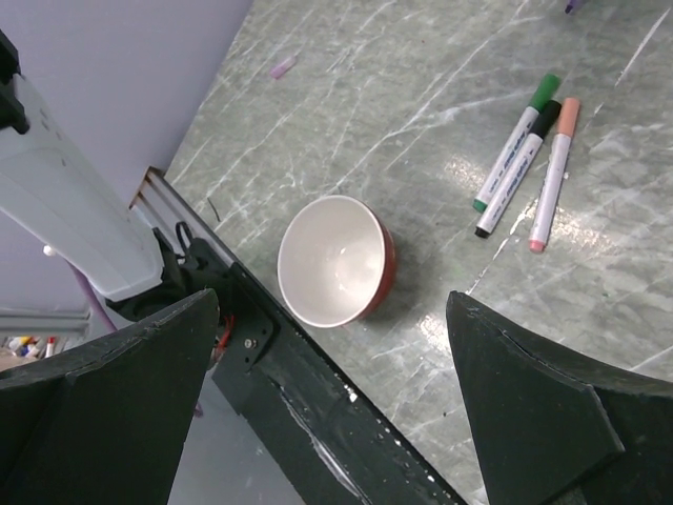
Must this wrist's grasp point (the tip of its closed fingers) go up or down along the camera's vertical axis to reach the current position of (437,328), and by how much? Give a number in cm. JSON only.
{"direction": "down", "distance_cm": 5.0}

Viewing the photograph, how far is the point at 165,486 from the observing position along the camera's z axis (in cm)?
10.9

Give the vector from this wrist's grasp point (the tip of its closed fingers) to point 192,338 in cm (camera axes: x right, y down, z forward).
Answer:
(-4.1, 0.9, -2.2)

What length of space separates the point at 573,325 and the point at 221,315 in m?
0.364

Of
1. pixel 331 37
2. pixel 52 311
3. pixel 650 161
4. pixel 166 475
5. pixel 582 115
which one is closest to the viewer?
pixel 166 475

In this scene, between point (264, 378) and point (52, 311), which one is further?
point (52, 311)

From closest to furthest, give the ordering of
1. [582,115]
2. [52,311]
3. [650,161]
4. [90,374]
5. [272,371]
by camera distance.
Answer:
[90,374]
[650,161]
[582,115]
[272,371]
[52,311]

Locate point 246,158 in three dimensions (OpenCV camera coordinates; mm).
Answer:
(-129, -121, 547)

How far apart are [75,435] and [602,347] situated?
1.041 ft

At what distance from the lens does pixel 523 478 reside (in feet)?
0.278

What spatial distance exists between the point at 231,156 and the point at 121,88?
7.53 inches

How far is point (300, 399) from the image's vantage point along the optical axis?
16.73 inches

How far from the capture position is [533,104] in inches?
13.25

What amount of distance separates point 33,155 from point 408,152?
302 mm

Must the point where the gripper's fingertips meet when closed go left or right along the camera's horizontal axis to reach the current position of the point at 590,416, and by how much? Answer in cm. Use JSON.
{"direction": "right", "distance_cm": 4.2}

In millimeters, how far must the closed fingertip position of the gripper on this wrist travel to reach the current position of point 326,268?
262

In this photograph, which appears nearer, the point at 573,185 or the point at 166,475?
the point at 166,475

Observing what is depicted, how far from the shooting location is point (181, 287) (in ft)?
1.369

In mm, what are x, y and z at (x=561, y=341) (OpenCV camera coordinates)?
(161, 68, 304)

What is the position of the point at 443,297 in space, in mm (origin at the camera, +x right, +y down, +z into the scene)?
(86, 41, 362)

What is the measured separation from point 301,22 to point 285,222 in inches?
10.48

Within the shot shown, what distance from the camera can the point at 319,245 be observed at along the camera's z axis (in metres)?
0.405

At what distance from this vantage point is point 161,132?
2.133 feet

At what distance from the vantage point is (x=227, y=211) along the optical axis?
21.64 inches

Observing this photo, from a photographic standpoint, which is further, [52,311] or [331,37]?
[52,311]

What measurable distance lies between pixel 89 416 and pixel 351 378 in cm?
34.0

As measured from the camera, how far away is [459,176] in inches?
14.67
